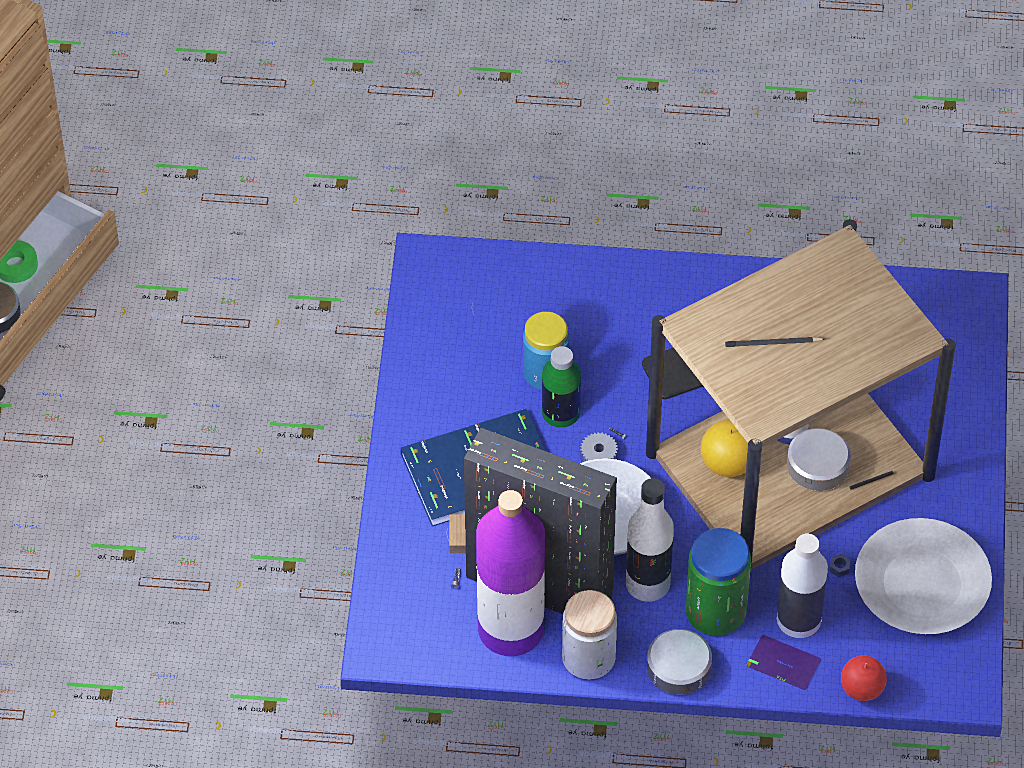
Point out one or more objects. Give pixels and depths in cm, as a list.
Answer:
- can (679,661): 511.4 cm
- block (457,533): 524.6 cm

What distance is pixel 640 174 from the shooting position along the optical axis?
6.390m

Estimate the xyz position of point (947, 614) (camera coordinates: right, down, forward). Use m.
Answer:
(0.579, 0.306, 5.186)

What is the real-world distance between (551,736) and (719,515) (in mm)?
665

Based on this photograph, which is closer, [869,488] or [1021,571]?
[869,488]

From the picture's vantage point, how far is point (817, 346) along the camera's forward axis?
5064 millimetres

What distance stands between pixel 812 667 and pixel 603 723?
2.347 ft

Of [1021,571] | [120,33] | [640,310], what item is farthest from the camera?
[120,33]

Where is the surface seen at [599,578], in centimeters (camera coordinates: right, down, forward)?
(11.4, 25.4, 509.0)

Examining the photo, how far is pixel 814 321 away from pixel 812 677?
471 millimetres

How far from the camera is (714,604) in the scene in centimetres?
510.7

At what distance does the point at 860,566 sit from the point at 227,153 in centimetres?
164.4

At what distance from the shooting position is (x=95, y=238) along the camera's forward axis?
244.13 inches

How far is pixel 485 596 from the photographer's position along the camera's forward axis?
5.063 metres

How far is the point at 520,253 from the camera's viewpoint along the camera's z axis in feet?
18.171

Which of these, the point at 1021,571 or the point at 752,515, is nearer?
the point at 752,515

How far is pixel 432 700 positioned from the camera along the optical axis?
5.824 m

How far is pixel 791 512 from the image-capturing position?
5268 mm
